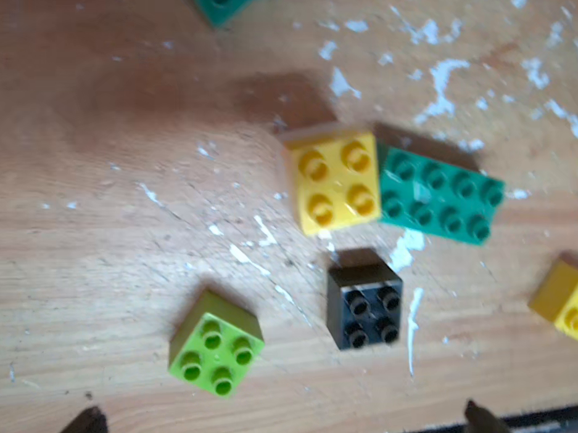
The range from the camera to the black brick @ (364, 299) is 19.4 centimeters.
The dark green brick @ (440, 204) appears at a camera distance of 19.2 centimeters.
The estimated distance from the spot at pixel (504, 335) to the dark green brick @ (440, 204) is 10.9 centimeters.
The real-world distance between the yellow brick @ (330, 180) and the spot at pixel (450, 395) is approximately 17.2 centimeters.
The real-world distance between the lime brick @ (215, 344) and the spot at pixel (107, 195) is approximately 7.6 centimeters.
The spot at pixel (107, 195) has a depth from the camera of 17.3 centimeters.
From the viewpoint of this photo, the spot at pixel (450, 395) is 25.6 centimeters away.
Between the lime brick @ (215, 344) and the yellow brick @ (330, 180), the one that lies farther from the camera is the lime brick.
